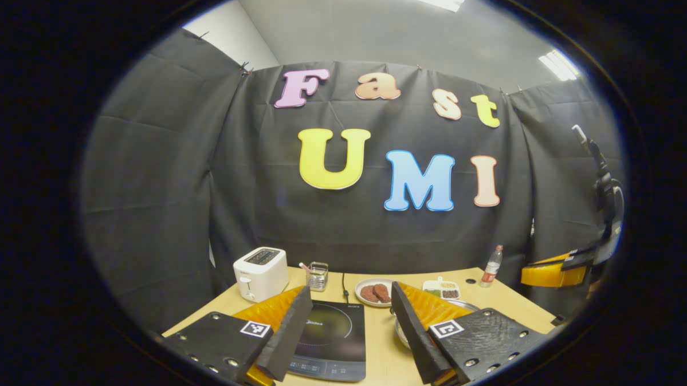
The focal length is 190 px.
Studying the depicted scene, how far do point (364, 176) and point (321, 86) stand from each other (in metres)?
0.665

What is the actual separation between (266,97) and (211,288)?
135.1cm

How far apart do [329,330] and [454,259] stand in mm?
786

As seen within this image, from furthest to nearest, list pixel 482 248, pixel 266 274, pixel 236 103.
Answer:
pixel 236 103 → pixel 482 248 → pixel 266 274

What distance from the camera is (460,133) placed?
817mm

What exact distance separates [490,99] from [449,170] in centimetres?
77.2

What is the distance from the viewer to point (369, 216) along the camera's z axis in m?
0.850

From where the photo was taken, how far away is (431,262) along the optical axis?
81.2cm

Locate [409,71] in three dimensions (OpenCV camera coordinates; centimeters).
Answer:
(40.4, -87.9, 85.6)

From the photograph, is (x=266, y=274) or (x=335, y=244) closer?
(x=266, y=274)

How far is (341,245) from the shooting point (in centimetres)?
85.4

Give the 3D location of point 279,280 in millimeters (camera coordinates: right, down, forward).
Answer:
(-249, 374, 594)

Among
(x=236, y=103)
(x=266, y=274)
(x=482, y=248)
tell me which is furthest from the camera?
(x=236, y=103)

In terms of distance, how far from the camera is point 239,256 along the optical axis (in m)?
0.868

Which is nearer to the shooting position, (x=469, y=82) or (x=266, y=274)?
(x=266, y=274)

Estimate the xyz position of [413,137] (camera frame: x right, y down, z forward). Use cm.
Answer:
(35.0, -32.0, 84.1)

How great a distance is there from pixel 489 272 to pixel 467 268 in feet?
0.893

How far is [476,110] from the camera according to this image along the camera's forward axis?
2.650 ft

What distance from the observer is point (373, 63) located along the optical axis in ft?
2.884

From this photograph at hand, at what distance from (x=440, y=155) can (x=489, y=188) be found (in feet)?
1.221

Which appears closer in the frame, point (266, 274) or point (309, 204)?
point (266, 274)

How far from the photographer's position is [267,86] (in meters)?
0.922

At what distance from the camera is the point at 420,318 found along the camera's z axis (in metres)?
0.081
